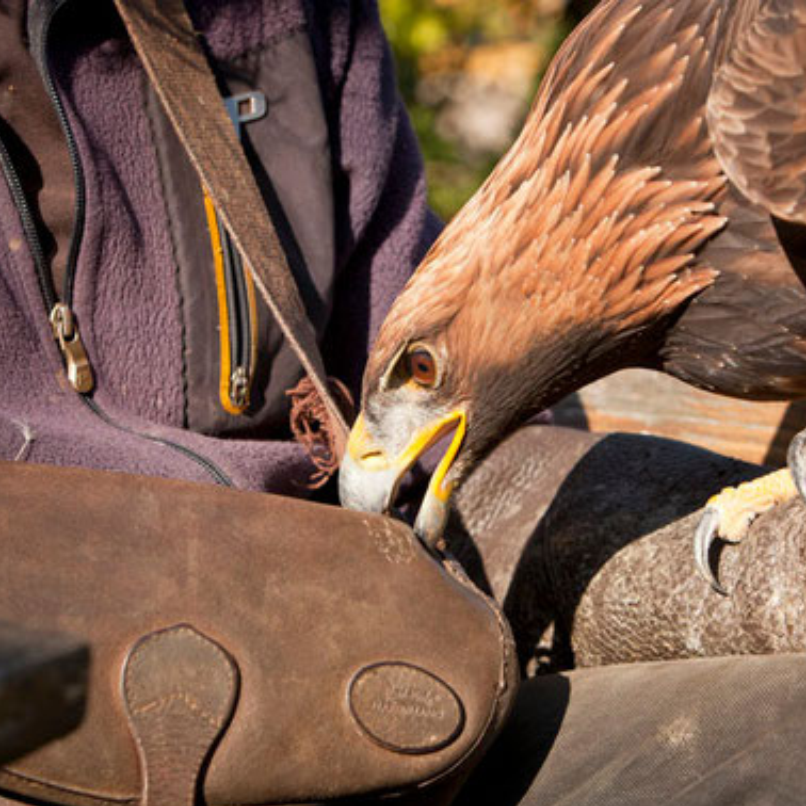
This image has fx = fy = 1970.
How far does the jacket zipper at (233, 284) lie from the point of view of this shot? 0.972 m
I want to know how far the oval emblem on bag at (406, 708) is from the camera. 0.791 m
For my depth test, please say which of the spot at pixel (378, 175) and the spot at pixel (802, 728) is the farther object. the spot at pixel (378, 175)
So how far away from us is the spot at pixel (201, 544) in this picture? 0.796 m
